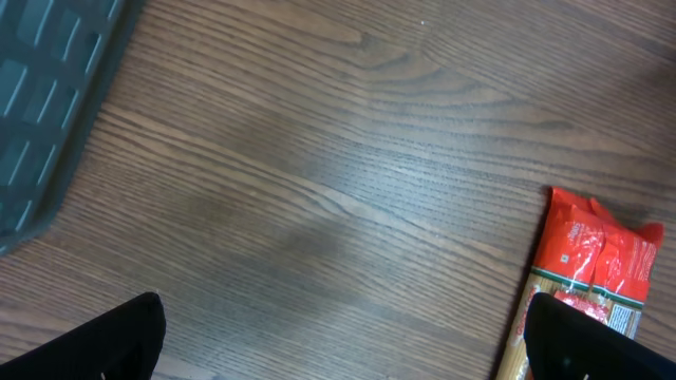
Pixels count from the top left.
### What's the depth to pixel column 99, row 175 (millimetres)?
Pixel column 99, row 175 sits about 252 millimetres away.

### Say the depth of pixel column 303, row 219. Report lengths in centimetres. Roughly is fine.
26 centimetres, roughly.

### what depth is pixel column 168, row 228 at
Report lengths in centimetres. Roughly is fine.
26 centimetres or so.

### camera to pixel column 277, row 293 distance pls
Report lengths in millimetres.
It's 261 millimetres away.

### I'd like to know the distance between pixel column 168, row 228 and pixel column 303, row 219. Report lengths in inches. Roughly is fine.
Roughly 4 inches.

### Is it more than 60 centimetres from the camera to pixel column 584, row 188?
No

